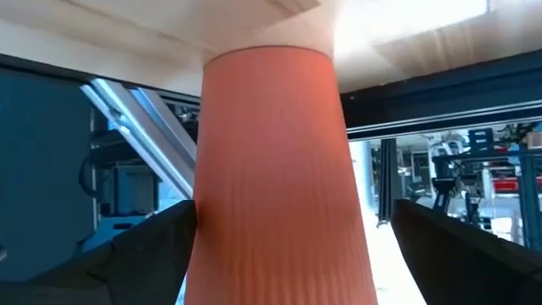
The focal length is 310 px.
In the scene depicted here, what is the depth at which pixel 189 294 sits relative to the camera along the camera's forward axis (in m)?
0.102

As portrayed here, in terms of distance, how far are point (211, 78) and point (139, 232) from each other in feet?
0.226

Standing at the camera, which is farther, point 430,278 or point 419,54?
point 419,54

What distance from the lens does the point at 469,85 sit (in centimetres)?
15.1

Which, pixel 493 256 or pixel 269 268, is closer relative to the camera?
pixel 493 256

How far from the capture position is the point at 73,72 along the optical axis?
13.6 centimetres

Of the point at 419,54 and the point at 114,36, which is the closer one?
the point at 114,36

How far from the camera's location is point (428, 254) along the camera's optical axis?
86 millimetres

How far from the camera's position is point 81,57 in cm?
12.2

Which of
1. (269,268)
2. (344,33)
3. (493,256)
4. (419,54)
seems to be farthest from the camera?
(419,54)

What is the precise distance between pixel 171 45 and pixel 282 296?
0.093 meters

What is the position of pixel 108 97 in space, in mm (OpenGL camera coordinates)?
(-76, 26, -143)

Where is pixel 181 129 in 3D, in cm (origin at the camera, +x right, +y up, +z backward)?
(-4.9, 1.3, -17.1)

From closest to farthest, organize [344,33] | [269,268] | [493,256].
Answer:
[493,256]
[269,268]
[344,33]

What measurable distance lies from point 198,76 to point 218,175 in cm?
6.6

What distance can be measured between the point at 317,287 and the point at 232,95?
2.75 inches

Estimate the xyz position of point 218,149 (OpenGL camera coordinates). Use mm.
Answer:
(-18, 1, -108)

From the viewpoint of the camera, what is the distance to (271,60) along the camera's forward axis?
4.47 inches

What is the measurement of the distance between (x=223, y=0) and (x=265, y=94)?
3.3cm

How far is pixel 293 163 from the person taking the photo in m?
0.100

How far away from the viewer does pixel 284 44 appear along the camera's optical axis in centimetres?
11.6

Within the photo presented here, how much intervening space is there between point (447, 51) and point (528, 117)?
0.234 feet

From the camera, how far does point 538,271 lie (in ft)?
0.196
